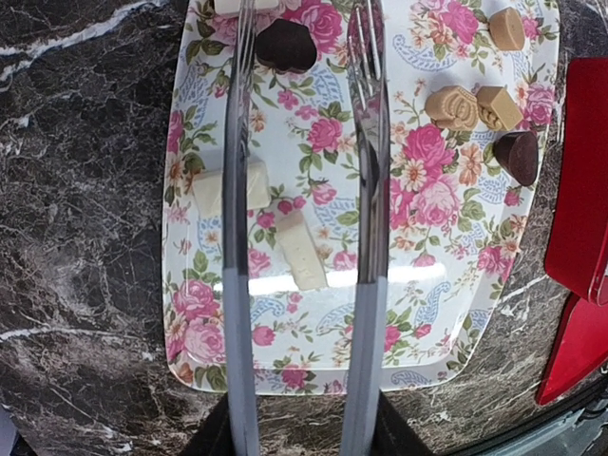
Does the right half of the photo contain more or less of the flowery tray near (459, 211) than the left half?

More

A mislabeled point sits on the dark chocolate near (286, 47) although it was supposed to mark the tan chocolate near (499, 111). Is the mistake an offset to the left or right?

Left

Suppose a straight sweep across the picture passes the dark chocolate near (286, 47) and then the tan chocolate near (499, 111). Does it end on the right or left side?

Right

